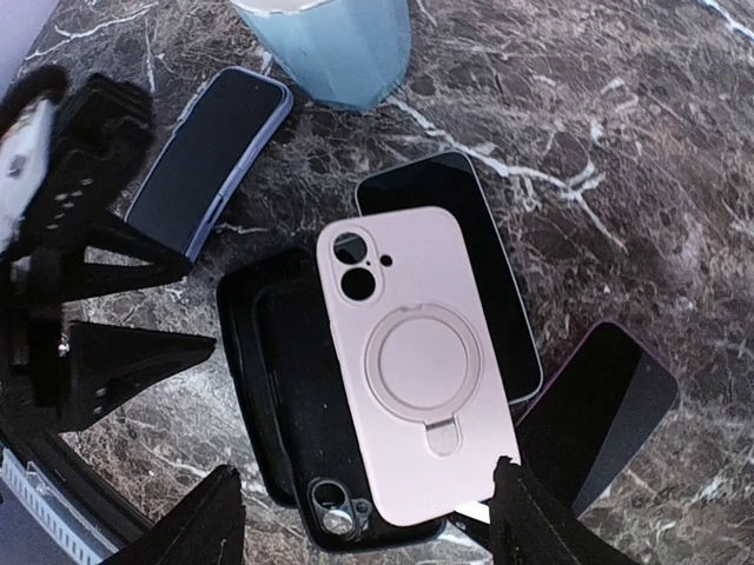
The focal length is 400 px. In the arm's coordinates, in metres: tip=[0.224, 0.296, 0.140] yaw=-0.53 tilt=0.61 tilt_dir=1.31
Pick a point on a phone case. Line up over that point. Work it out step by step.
Phone case: at (428, 403)
Where the gripper would land: (403, 423)
Gap right in the image ≈ 0.011 m
Gap up in the image ≈ 0.009 m
Image right, in the arm's axes = (cos(yaw), sin(yaw)) = (cos(-0.53), sin(-0.53)) = (0.863, -0.506)
Image up, in the arm's axes = (-sin(yaw), cos(yaw)) = (0.506, 0.863)
Move = gap right · image right + gap up · image up = 0.011 · (0.863, -0.506) + 0.009 · (0.506, 0.863) = (0.014, 0.002) m
New position = tip + move = (0.224, 0.296) + (0.014, 0.002) = (0.238, 0.298) m
Distance to move = √(0.014² + 0.002²) = 0.014 m
Lined up before the move (within 0.02 m)? 0.014 < 0.02, so yes
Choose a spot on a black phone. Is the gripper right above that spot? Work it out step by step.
Black phone: at (603, 405)
Where the gripper would land: (403, 423)
Gap right in the image ≈ 0.108 m
Gap up in the image ≈ -0.003 m
Image right, in the arm's axes = (cos(yaw), sin(yaw)) = (cos(-0.53), sin(-0.53)) = (0.863, -0.506)
Image up, in the arm's axes = (-sin(yaw), cos(yaw)) = (0.506, 0.863)
Move = gap right · image right + gap up · image up = 0.108 · (0.863, -0.506) + (-0.003) · (0.506, 0.863) = (0.092, -0.057) m
New position = tip + move = (0.224, 0.296) + (0.092, -0.057) = (0.316, 0.239) m
Distance to move = √(0.092² + (-0.057)²) = 0.108 m
Lined up (within 0.02 m)? 0.108 ≥ 0.02, so no
